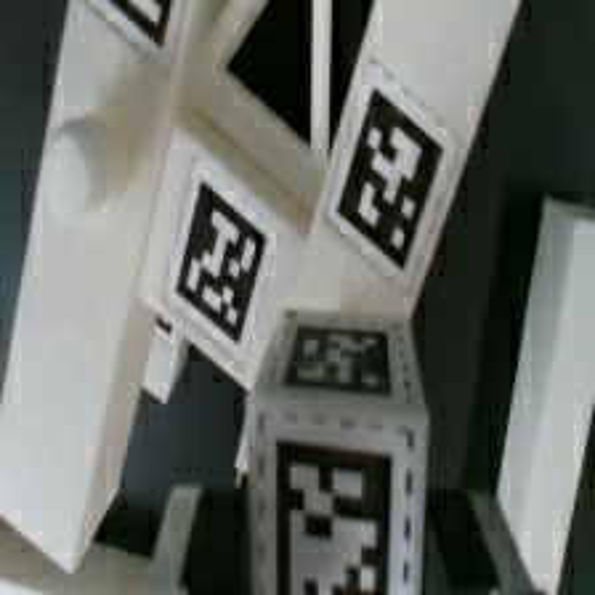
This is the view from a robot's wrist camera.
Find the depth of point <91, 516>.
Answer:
14.2cm
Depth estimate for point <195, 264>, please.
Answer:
12.1cm
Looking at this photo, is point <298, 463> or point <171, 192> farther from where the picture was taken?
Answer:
point <171, 192>
